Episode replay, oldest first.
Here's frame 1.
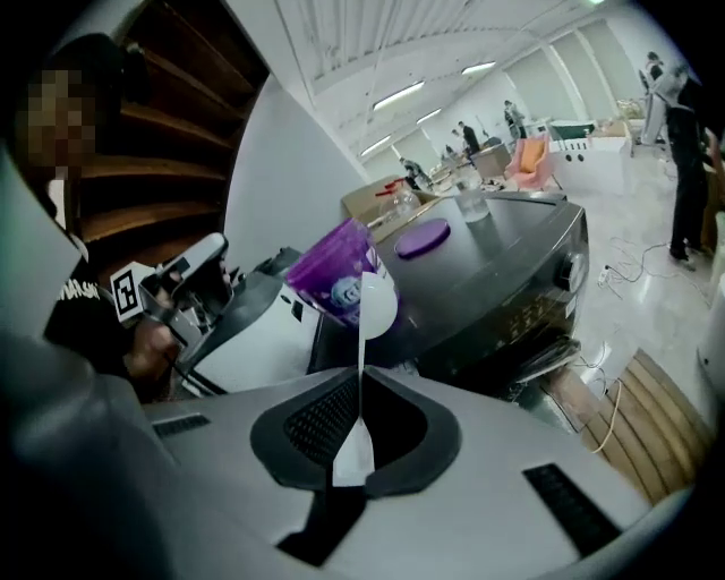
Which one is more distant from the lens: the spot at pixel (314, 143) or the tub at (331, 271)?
spot at pixel (314, 143)
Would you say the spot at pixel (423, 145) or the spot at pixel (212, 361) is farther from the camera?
spot at pixel (423, 145)
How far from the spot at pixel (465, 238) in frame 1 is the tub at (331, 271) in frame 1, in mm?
277
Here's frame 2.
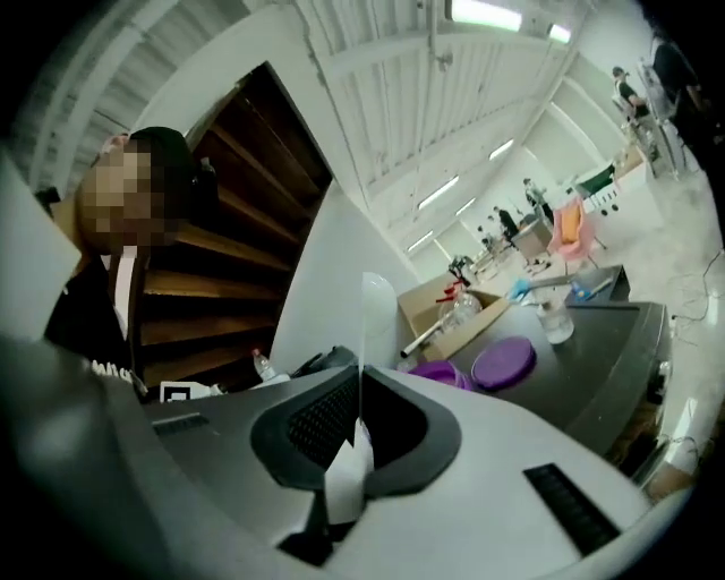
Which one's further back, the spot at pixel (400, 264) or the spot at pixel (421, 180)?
spot at pixel (421, 180)
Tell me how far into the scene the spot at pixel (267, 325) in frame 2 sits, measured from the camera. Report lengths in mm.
1437
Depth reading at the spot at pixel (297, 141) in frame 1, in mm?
1118
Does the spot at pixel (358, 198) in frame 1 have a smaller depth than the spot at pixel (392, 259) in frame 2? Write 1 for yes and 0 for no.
1
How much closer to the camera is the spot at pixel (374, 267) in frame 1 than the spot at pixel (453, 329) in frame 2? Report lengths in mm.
565
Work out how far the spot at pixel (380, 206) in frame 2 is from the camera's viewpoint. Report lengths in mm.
2775
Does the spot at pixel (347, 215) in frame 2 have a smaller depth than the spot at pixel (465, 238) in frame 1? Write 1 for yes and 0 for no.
0
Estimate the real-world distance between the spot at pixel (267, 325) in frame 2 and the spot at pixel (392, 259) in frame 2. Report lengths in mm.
1305
